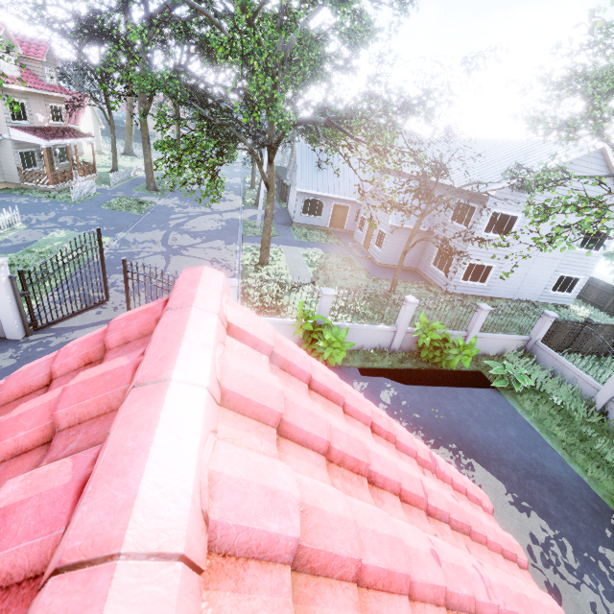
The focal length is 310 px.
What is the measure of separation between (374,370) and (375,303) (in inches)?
209

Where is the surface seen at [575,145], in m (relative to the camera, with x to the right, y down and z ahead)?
(9.48, -5.71, 10.85)

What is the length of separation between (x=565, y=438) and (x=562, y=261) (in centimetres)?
1395

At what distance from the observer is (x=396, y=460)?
7.71 feet

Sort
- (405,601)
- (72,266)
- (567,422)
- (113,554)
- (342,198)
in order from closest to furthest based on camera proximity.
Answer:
(113,554), (405,601), (567,422), (72,266), (342,198)

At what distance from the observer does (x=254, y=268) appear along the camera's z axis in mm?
17688

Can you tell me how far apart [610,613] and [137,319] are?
397 inches

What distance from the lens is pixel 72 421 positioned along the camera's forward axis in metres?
1.28

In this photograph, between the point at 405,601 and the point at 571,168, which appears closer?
the point at 405,601

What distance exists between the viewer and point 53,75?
24062mm

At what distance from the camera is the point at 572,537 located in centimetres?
723

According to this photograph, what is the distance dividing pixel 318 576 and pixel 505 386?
42.7 ft

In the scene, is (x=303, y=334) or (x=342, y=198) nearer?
(x=303, y=334)

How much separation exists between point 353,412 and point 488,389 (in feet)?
38.2

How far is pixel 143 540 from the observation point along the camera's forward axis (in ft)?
2.39

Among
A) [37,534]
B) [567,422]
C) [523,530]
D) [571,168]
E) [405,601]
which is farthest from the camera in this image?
[571,168]

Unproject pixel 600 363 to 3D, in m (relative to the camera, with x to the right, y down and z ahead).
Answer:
(14.17, 2.71, 14.84)

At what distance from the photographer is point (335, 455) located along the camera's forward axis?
1.75 meters

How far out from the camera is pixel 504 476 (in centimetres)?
838

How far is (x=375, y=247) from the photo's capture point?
22141mm

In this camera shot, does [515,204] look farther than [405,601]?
Yes

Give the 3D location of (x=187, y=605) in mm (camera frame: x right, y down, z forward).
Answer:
(-272, 681, 700)

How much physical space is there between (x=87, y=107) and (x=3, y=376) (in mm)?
43383
